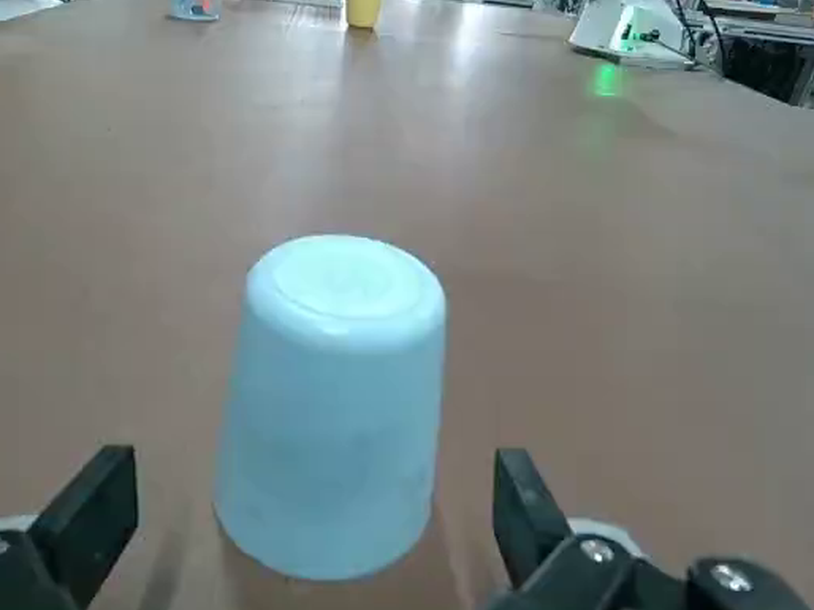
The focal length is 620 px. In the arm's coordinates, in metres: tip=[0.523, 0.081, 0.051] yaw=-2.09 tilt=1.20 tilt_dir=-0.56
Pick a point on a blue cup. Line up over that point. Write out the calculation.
Blue cup: pixel (336, 409)
Going straight down, the gripper lands at: (307, 591)
Offset right in the image ≈ 0.003 m
Offset up in the image ≈ 0.012 m
Image right, in the arm's axes = (cos(yaw), sin(yaw)) = (cos(-2.09), sin(-2.09)) = (-0.496, -0.868)
Image up, in the arm's axes = (-sin(yaw), cos(yaw)) = (0.868, -0.496)
Move = offset right × image right + offset up × image up = 0.003 × (-0.496, -0.868) + 0.012 × (0.868, -0.496) = (0.009, -0.009) m
Target = tip + move = (0.523, 0.081) + (0.009, -0.009) = (0.532, 0.072) m
Length of the move = √(0.009² + (-0.009)²) = 0.013 m
Already lined up (within 0.02 m)? 0.013 < 0.02, so yes
